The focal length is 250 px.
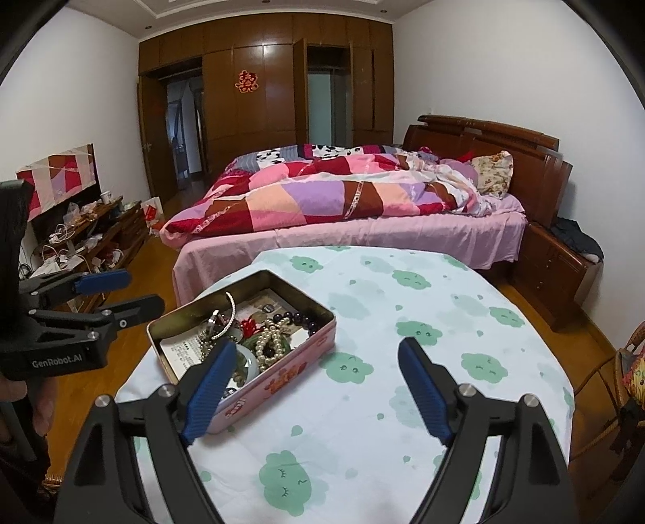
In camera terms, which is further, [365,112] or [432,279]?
[365,112]

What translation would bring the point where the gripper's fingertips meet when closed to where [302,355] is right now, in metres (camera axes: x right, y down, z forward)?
(-0.014, 0.050, 0.127)

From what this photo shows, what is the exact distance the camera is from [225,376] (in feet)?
0.32

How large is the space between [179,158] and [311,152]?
10.372ft

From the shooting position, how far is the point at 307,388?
0.26 meters

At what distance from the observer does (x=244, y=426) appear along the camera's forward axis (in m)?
0.21

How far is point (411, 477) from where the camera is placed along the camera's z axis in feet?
0.52

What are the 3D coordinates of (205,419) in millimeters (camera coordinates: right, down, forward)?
(-41, 54, 75)

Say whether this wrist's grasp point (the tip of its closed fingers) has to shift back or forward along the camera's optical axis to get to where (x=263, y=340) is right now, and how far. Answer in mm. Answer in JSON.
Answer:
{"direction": "forward", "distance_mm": 135}

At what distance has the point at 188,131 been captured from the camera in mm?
3695

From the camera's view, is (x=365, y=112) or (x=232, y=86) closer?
(x=232, y=86)

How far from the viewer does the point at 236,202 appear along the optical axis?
0.97 m

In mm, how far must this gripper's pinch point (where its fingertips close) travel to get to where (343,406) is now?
151

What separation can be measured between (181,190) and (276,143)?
6.242ft

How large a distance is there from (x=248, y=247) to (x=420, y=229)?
2.400 feet

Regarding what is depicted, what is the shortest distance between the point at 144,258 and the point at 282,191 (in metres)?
1.51

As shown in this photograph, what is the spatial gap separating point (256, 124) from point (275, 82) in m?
0.65

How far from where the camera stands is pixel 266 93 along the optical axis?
8.239 feet

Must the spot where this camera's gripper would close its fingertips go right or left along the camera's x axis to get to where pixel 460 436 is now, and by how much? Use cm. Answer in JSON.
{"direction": "right", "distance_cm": 4.2}

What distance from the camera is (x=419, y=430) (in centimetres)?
20.1

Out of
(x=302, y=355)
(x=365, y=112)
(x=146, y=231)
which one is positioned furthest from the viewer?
(x=365, y=112)

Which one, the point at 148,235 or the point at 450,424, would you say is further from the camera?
the point at 148,235

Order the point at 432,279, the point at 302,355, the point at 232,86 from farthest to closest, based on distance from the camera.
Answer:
the point at 232,86 → the point at 432,279 → the point at 302,355

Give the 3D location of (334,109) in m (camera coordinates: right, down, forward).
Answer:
(0.313, -2.641, 3.283)

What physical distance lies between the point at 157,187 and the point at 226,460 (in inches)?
146.13

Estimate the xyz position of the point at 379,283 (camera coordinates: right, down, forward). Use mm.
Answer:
(109, 15, 405)

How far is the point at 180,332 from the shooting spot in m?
0.30
